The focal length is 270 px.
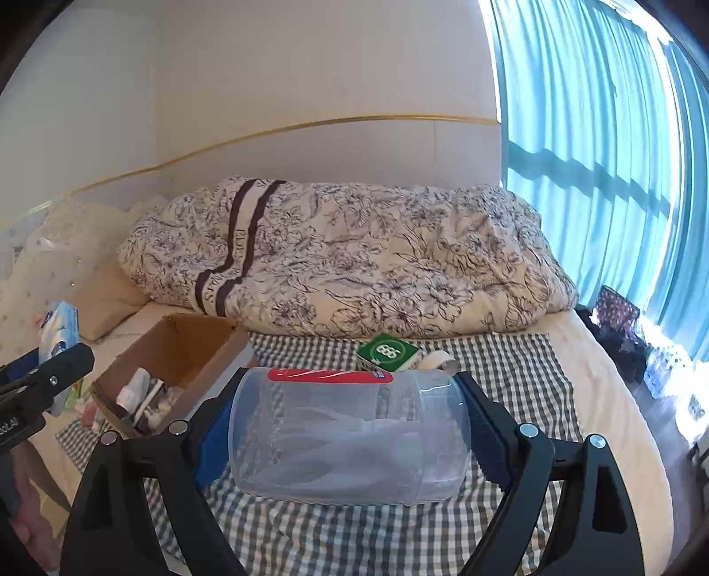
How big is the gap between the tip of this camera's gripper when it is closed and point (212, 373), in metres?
0.32

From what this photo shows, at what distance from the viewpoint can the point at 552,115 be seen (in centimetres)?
89.7

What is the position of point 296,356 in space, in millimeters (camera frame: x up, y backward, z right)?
(-129, -585, -128)

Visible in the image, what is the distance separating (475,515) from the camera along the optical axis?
0.24 m

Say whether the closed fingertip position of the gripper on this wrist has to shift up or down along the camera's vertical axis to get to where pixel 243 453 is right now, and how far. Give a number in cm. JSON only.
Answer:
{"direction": "down", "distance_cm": 2.0}

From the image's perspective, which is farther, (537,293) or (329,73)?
(329,73)

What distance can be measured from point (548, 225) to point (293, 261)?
135.4cm

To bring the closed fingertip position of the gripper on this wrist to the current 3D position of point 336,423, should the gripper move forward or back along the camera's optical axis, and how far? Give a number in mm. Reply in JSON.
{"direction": "back", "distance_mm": 40}

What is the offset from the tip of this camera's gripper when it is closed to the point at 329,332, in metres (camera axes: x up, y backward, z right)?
(-0.042, -0.487, -0.057)

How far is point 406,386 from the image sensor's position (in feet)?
0.33

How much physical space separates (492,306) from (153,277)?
103.1cm

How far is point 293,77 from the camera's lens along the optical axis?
3.387ft

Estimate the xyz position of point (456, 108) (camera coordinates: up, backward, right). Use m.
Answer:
(0.876, -0.983, 0.473)

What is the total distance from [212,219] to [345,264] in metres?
0.57

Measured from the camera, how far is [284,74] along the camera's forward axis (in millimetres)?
1028

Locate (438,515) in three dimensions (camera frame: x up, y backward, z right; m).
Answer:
(-0.276, -0.252, 0.107)

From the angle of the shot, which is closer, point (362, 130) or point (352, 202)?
point (352, 202)

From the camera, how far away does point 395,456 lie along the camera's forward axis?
0.270 feet

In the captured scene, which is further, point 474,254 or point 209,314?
point 209,314

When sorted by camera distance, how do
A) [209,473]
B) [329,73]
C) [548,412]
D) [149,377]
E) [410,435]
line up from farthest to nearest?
[329,73], [149,377], [548,412], [410,435], [209,473]

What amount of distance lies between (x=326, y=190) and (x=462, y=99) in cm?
80.8

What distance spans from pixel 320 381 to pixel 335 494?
44 mm

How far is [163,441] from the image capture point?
61mm

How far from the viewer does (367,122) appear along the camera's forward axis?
1101 millimetres

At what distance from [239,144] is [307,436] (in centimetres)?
158.2

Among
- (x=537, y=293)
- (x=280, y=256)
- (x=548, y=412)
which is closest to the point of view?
(x=548, y=412)

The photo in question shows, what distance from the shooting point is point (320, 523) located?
260mm
